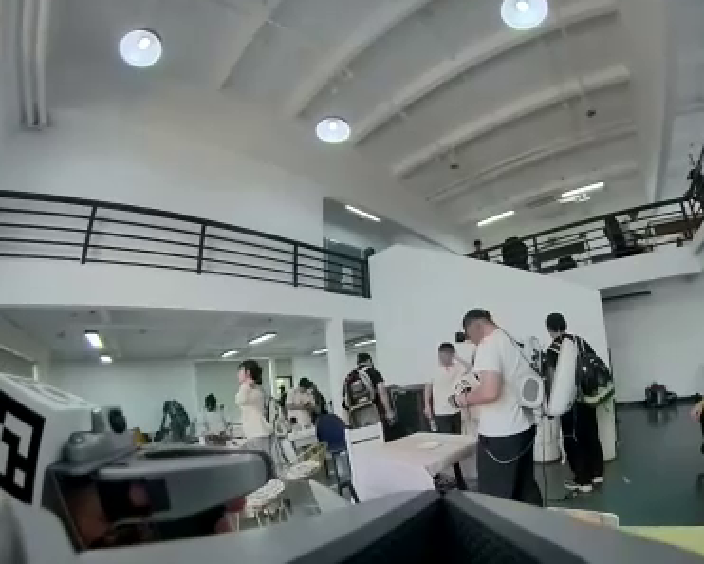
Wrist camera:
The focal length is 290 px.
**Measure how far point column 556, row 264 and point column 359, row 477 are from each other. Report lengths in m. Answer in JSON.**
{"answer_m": 5.33}

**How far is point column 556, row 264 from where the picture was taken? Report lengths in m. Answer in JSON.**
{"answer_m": 4.78}

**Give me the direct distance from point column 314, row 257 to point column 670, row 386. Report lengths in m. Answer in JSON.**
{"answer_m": 7.40}

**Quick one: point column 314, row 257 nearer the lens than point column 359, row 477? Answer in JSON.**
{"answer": false}

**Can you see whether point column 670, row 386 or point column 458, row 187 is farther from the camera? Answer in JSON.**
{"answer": "point column 458, row 187"}

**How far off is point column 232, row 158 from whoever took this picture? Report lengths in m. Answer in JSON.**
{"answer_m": 5.08}

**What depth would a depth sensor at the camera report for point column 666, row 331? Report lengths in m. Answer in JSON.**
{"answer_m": 3.27}

